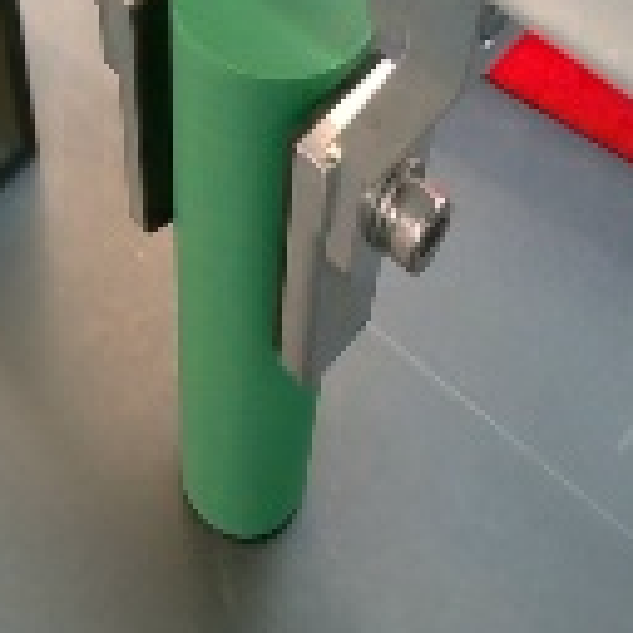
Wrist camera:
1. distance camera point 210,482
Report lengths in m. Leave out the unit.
0.181
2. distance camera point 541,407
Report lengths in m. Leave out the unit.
0.223
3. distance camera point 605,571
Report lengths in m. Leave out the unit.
0.201
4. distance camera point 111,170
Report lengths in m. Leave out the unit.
0.243
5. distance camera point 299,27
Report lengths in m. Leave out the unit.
0.129
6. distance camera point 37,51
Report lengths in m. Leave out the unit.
0.266
